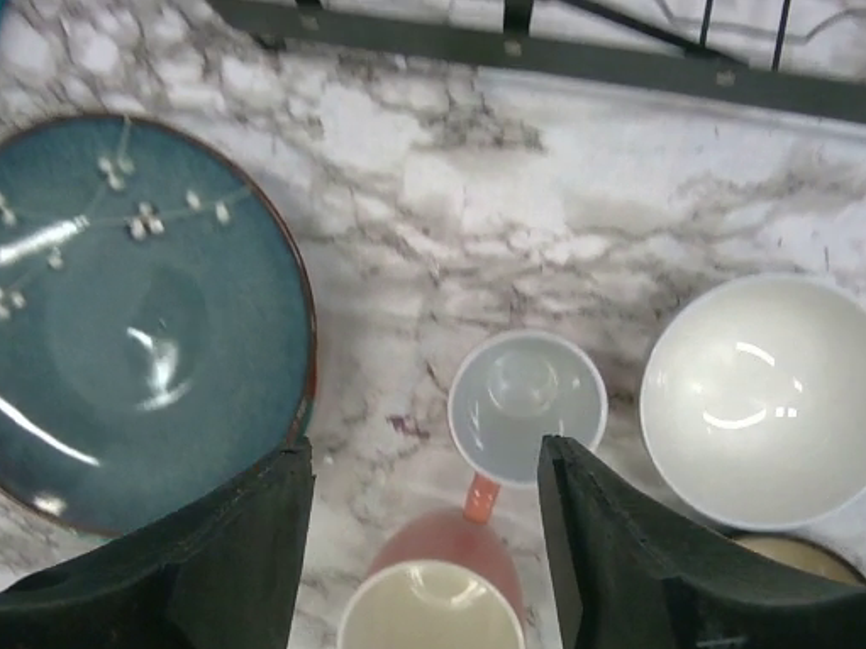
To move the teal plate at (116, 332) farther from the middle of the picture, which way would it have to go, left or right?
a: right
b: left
b
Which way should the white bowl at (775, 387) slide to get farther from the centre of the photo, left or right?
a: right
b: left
a
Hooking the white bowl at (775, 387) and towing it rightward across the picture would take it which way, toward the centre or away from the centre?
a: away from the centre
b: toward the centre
a
